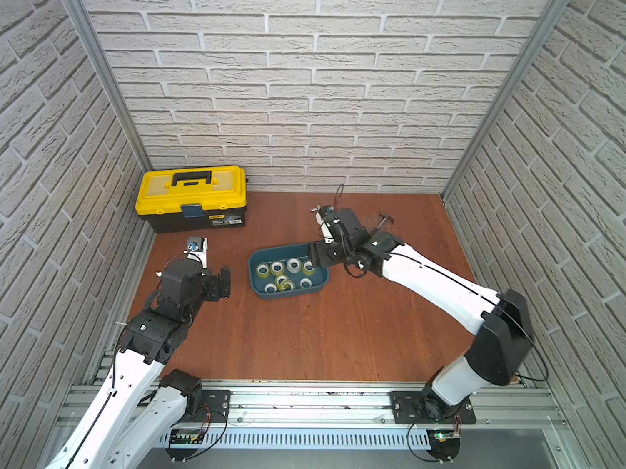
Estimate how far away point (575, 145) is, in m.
0.704
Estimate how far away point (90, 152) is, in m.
0.840
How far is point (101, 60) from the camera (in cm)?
84.6
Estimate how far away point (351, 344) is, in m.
0.857
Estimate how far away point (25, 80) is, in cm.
61.9
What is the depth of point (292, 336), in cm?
87.7
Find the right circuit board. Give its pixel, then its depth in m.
(443, 442), 0.722 m
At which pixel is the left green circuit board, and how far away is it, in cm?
(176, 436), 73.8 cm
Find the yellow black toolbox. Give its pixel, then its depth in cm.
(173, 199), 98.8 cm
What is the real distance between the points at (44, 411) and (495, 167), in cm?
141.5
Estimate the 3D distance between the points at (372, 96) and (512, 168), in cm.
47.5
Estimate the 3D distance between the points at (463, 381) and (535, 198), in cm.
56.4
